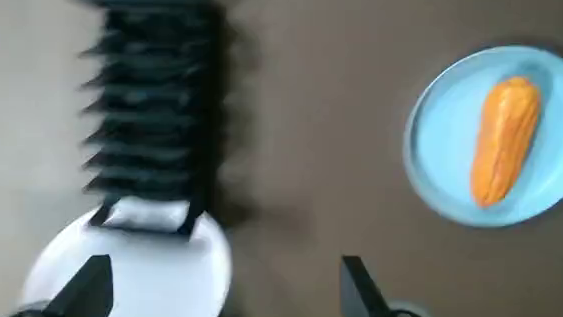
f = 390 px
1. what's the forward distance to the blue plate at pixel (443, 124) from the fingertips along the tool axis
254 millimeters
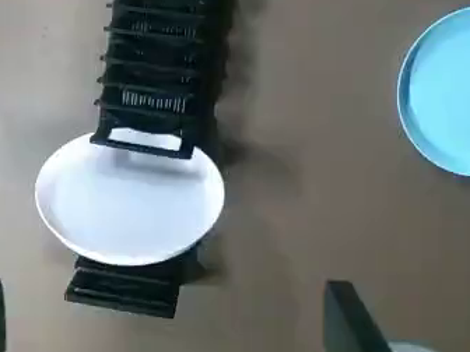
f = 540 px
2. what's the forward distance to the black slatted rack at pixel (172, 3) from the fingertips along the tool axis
428 millimeters
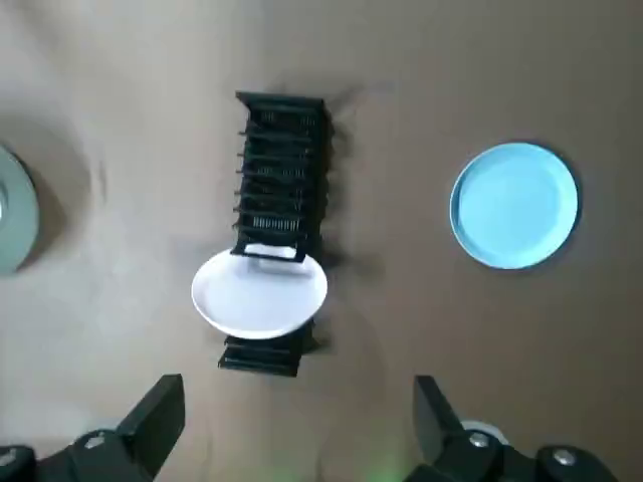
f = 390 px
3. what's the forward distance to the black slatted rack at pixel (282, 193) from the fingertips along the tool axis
427 millimeters
